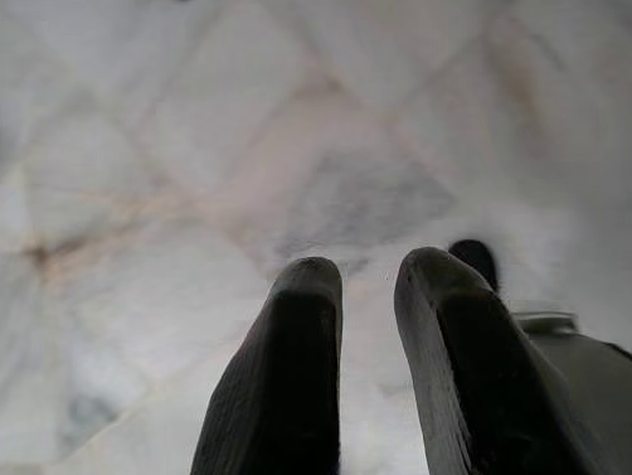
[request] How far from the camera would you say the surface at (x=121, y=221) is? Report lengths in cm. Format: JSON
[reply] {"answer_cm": 76.7}
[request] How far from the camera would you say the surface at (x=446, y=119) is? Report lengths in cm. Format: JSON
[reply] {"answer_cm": 65.1}
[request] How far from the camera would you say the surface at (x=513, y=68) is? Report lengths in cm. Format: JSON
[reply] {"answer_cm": 63.6}
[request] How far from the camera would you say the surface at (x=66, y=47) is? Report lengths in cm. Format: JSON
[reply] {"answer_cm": 82.4}
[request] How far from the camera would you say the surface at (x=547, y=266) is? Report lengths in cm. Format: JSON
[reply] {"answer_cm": 62.8}
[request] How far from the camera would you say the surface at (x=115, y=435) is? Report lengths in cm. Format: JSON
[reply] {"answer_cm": 76.9}
